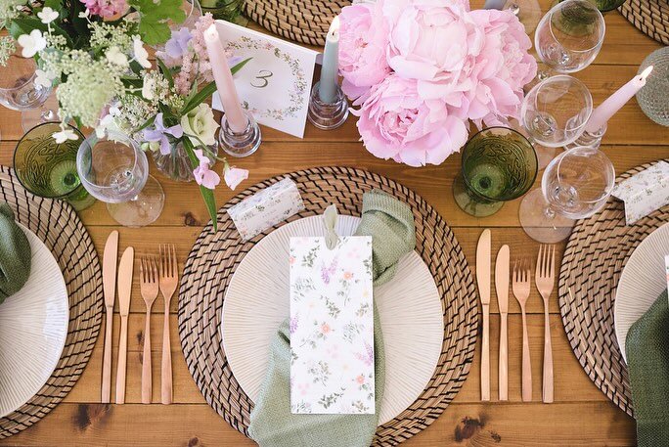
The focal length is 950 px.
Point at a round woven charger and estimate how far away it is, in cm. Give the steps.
Pixel: (349, 200)
Edges: (179, 296), (475, 296)
Span in pixels = 475 - 179 = 296 px
True span: about 37.6 cm
Depth = focal length * true span / span in pixels = 950 * 37.6 / 296 = 120.7 cm
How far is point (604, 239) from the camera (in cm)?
123.1
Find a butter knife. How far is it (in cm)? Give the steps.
Pixel: (484, 305)
Edges: (484, 231), (486, 399)
Span in pixels = sqrt((486 - 484)^2 + (399 - 231)^2) = 168 px
True span: about 21.7 cm
Depth = focal length * true span / span in pixels = 950 * 21.7 / 168 = 122.7 cm
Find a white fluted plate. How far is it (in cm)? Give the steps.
Pixel: (391, 300)
Edges: (227, 294), (442, 337)
Span in pixels = sqrt((442 - 227)^2 + (337 - 294)^2) = 219 px
True span: about 27.5 cm
Depth = focal length * true span / span in pixels = 950 * 27.5 / 219 = 119.3 cm
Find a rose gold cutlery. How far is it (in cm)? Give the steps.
Pixel: (110, 308)
Edges: (106, 402), (111, 232)
Span in pixels = sqrt((111 - 106)^2 + (402 - 232)^2) = 170 px
True span: about 21.7 cm
Depth = focal length * true span / span in pixels = 950 * 21.7 / 170 = 121.3 cm
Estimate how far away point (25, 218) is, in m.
1.213
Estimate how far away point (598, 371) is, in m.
1.200
